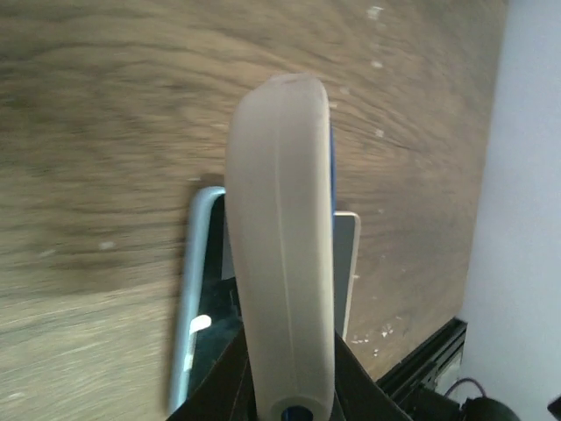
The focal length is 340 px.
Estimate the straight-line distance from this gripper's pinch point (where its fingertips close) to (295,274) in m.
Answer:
0.05

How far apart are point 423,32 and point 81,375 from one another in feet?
1.51

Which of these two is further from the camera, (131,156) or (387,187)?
(387,187)

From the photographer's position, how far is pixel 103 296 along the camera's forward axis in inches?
6.75

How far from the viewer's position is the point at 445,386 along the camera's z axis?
711 millimetres

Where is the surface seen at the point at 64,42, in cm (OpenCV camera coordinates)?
(-9.3, -7.3, 14.4)

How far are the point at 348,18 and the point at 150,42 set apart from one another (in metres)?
0.19

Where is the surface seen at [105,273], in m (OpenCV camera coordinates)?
(-0.089, 0.030, 0.171)

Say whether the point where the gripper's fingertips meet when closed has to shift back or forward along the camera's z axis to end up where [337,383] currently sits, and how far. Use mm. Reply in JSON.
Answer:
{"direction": "back", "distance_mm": 27}

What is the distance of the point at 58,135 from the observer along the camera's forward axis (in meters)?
0.15

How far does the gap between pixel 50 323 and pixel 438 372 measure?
0.69 metres

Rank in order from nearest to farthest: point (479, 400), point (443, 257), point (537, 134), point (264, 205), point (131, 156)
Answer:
1. point (264, 205)
2. point (131, 156)
3. point (479, 400)
4. point (443, 257)
5. point (537, 134)

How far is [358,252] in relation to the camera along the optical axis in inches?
14.15

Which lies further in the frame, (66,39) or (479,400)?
(479,400)

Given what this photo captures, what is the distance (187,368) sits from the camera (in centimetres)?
20.1

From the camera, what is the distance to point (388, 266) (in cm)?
42.1

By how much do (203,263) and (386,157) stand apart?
0.830ft

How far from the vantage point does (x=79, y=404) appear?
0.17 meters

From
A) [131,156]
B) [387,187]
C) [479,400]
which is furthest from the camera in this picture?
[479,400]

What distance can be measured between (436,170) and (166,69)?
42.6cm

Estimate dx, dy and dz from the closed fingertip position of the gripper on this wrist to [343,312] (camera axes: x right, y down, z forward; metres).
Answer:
(0.057, 0.061, 0.238)

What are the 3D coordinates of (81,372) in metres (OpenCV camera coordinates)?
(-0.101, 0.079, 0.169)

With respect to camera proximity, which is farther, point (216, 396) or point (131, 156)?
point (131, 156)

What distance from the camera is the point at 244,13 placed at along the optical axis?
0.691 feet

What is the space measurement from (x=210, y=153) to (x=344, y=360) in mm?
163

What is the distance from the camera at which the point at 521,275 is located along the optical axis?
2.307ft

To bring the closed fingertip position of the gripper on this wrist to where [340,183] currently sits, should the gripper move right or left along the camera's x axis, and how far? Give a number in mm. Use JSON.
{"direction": "right", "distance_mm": 51}
